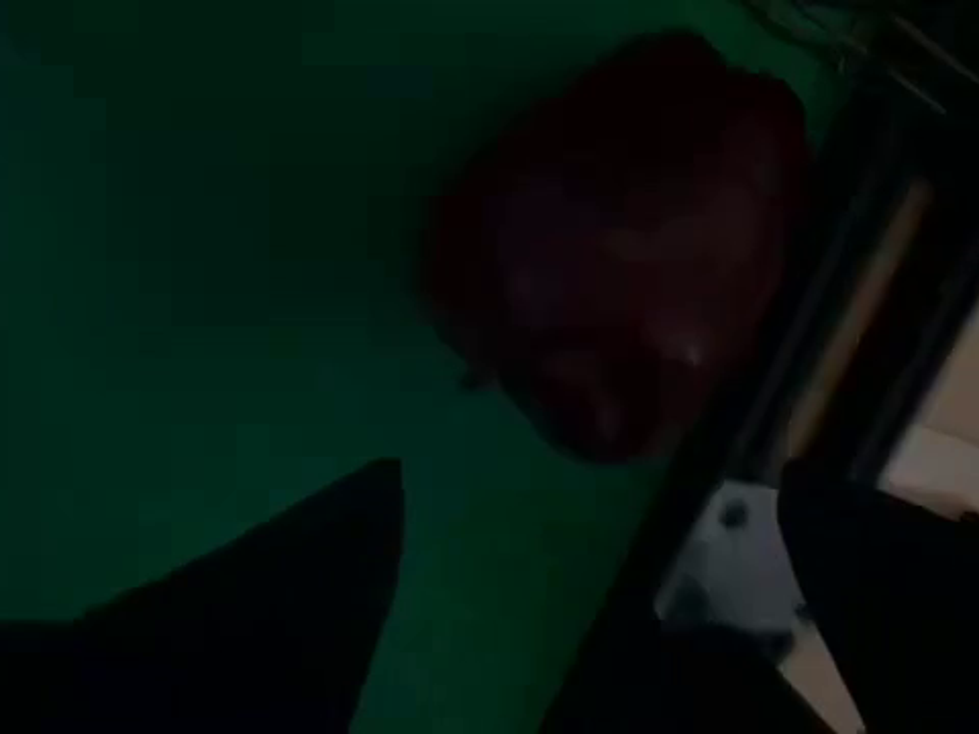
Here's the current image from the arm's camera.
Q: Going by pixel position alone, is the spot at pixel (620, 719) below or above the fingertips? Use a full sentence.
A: In the shot, the spot at pixel (620, 719) is below the fingertips.
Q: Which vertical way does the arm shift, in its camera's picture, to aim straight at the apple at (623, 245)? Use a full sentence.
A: In this camera frame, the fingers aim at the apple at (623, 245) once they move up.
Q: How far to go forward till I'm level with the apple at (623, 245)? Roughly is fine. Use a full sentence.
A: Measured along the approach axis, the fingertips are short of the apple at (623, 245) by 36 mm.
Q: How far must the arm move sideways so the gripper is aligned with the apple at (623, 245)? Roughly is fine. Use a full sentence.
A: The arm's lateral step to align the jaws with the apple at (623, 245) is 7 mm right.
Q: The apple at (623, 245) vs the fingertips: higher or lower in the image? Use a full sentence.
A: In the image, the apple at (623, 245) appears higher than the fingertips.
